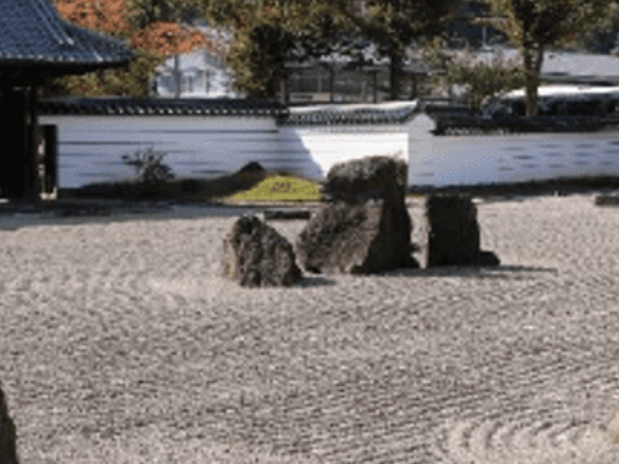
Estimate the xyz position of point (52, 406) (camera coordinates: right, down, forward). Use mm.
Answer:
(-1567, 1059, 7422)

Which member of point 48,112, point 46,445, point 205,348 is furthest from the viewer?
point 48,112

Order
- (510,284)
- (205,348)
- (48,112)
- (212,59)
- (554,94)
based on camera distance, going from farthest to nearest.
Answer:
(212,59), (554,94), (48,112), (510,284), (205,348)

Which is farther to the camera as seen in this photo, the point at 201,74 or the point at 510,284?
the point at 201,74

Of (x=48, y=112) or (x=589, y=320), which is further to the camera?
(x=48, y=112)

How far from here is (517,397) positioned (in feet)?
24.3

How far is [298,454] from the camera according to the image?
626 cm

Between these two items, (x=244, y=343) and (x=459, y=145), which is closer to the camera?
(x=244, y=343)

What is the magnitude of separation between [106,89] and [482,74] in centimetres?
1263

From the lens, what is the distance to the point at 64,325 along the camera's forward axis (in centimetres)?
1028

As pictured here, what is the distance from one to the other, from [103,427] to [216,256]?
336 inches

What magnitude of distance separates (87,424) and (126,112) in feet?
70.1

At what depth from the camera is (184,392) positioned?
25.4ft

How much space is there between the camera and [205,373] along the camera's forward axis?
8330mm

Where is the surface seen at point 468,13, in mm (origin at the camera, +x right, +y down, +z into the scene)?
(8961, -12340, 65511)

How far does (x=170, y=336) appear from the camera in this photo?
974 cm

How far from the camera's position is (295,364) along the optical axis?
8.57 meters

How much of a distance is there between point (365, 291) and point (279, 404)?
4744 mm

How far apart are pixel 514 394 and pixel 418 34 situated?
27.4 meters

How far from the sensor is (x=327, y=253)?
44.8ft

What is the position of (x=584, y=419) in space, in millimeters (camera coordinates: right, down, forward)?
(1609, 1089, 6905)

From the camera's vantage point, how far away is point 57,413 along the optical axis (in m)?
7.25

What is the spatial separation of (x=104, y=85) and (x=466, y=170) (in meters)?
16.2
